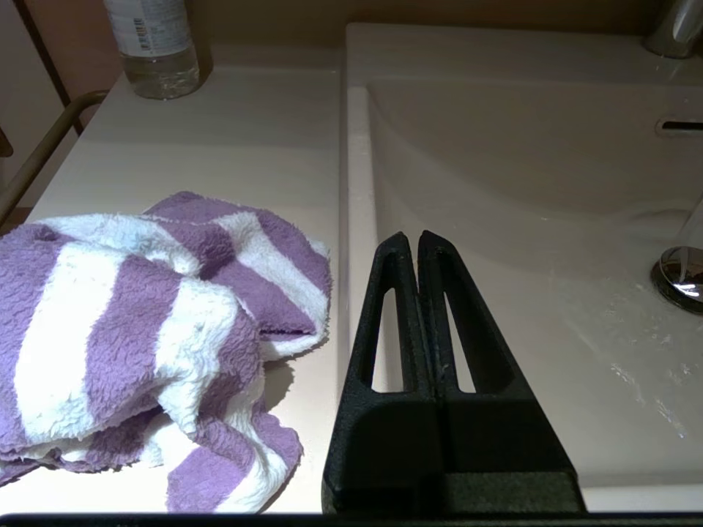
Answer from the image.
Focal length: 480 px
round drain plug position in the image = (698, 279)
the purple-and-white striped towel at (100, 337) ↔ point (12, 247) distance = 66 millimetres
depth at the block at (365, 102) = not in the image
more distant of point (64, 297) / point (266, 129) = point (266, 129)
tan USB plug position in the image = not in this picture
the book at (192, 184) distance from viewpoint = can't see any book
